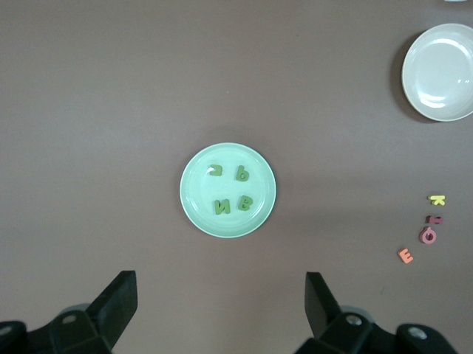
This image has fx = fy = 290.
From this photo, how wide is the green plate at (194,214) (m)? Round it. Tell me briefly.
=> The green plate at (194,214) measures 0.20 meters across.
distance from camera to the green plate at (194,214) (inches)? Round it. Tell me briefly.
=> From the viewpoint of this photo, the green plate at (194,214) is 24 inches away.
